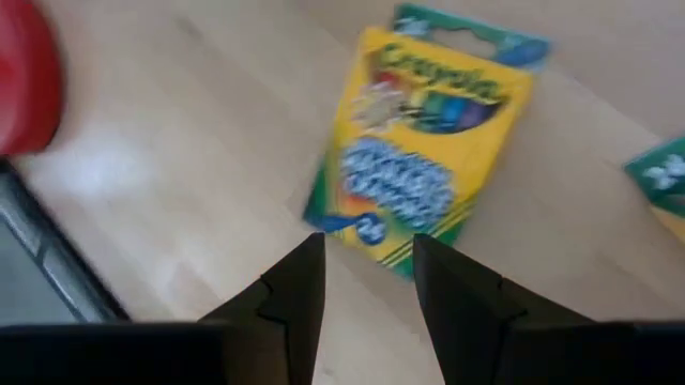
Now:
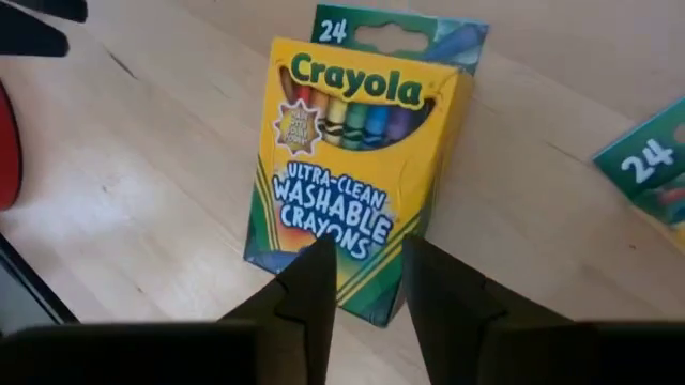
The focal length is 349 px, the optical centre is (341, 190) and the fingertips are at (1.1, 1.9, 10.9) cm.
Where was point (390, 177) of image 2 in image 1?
[458, 159]
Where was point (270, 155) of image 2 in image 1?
[344, 129]
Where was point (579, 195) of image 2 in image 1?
[607, 194]
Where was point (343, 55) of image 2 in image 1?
[430, 49]
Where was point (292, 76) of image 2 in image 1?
[382, 61]
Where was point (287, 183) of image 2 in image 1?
[357, 155]
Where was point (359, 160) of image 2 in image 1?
[430, 141]
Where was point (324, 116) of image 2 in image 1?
[406, 99]
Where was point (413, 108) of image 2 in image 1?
[487, 103]
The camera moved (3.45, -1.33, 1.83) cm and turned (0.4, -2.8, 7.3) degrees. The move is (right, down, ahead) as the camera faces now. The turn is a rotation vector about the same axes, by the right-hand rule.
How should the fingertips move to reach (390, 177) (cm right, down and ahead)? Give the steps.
Match in image 1: (458, 159)
Lens distortion: small
Without the rotation = (458, 159) rotated by (-0.4, 2.8, -7.3) degrees = (472, 145)
Disparity in x = 472 - 390 = 82 px
Pixels from centre = 472 - 341 = 131 px
Depth = (focal length · move right - pixels from centre · move ahead) / disparity = (349 · 3.45 - 131 · 1.83) / 82 = (1204.05 - 239.73) / 82 = 964.32 / 82 = 11.8 cm
Right of the camera = (x - centre x) · depth / focal length = (390 - 341) · 11.8 / 349 = 1.7 cm
Down from the camera = (y - centre y) · depth / focal length = (177 - 190) · 11.8 / 349 = -0.4 cm
From the fingertips = (right, down, depth) - fingertips = (1.7, -0.4, 11.8) - (1.1, 1.9, 10.9) = (0.6, -2.3, 0.9) cm
Between the fingers? no
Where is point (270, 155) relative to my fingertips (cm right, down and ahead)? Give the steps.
Match in image 1: (344, 129)
Lens distortion: small
Without the rotation = (344, 129) rotated by (-0.4, 2.8, -7.3) degrees = (353, 130)
Disparity in x = 353 - 270 = 83 px
Pixels from centre = 353 - 341 = 12 px
Depth = (focal length · move right - pixels from centre · move ahead) / disparity = (349 · 3.45 - 12 · 1.83) / 83 = (1204.05 - 21.96) / 83 = 1182.09 / 83 = 14.2 cm
Right of the camera = (x - centre x) · depth / focal length = (270 - 341) · 14.2 / 349 = -2.9 cm
Down from the camera = (y - centre y) · depth / focal length = (155 - 190) · 14.2 / 349 = -1.4 cm
From the fingertips = (right, down, depth) - fingertips = (-2.9, -1.4, 14.2) - (1.1, 1.9, 10.9) = (-4.0, -3.3, 3.3) cm
Between the fingers? no
